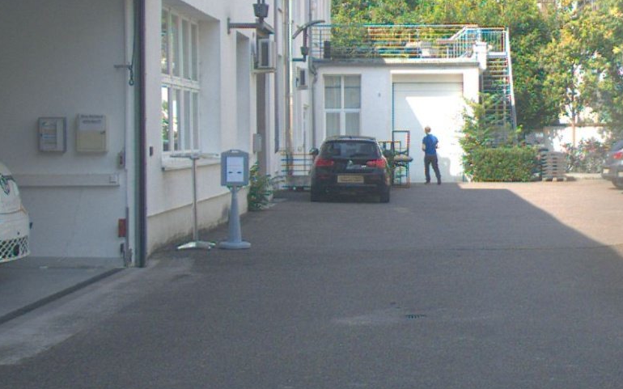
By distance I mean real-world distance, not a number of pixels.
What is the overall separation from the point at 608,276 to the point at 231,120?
9767 millimetres

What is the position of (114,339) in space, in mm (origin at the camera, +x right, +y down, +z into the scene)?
(-1565, 1106, 10874)

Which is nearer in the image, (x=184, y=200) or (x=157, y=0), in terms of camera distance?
(x=157, y=0)

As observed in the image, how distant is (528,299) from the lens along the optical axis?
12267 mm

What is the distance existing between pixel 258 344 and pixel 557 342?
2.32 metres

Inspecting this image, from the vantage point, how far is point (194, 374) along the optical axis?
893cm

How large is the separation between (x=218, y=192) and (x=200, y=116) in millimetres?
1352

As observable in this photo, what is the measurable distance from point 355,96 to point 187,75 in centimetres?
2458

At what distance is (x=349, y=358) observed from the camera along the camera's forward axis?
9407 millimetres

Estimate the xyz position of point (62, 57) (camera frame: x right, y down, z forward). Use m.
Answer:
(-2.84, -1.52, 15.56)

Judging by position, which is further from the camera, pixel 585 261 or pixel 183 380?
pixel 585 261

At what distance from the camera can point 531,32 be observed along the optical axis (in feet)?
182

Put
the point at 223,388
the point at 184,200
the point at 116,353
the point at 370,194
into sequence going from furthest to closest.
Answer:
the point at 370,194 > the point at 184,200 > the point at 116,353 > the point at 223,388

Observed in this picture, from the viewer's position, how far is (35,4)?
15.5m

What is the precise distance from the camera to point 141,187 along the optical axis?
1562cm

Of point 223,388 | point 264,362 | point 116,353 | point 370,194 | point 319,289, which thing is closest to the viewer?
point 223,388

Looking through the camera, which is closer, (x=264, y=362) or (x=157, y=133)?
(x=264, y=362)

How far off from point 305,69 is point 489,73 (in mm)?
14615

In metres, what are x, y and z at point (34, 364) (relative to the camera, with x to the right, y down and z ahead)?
(-1.94, 1.14, 9.63)

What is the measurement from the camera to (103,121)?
15485mm

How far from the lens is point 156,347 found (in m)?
10.3

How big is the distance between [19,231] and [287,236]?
6.56 metres

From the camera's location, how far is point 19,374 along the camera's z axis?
9236mm
